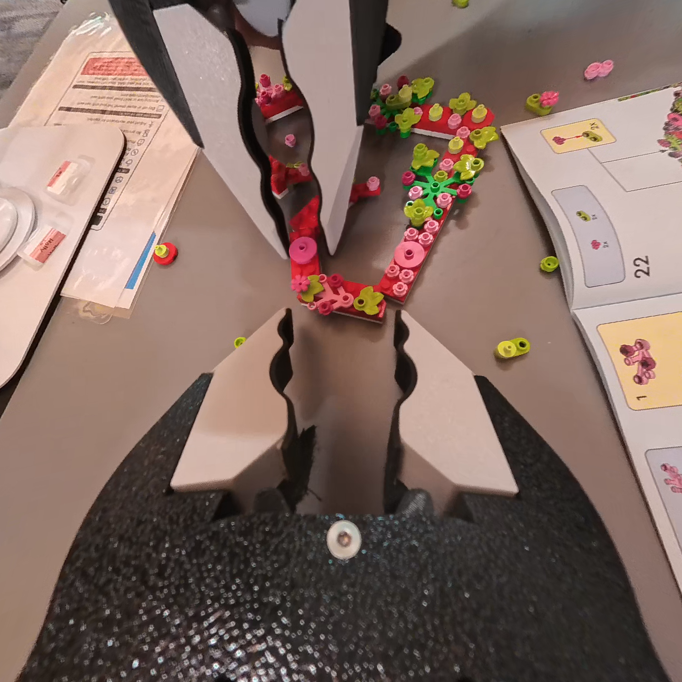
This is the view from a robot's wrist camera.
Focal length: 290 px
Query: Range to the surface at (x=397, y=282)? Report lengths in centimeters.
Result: 15.2 cm
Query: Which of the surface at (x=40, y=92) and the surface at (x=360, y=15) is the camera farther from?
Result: the surface at (x=40, y=92)
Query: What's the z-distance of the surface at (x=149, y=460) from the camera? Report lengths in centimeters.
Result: 6.6 cm
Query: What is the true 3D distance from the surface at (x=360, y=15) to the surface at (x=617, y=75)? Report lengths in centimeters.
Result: 18.7 cm
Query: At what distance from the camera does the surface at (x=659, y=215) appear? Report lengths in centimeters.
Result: 13.7 cm
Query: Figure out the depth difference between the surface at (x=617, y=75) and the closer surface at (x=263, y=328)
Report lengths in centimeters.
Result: 6.1 cm
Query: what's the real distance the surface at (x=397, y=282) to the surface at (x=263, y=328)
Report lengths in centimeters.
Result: 7.6 cm
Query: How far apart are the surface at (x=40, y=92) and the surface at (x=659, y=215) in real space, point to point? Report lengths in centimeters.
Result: 50.2 cm
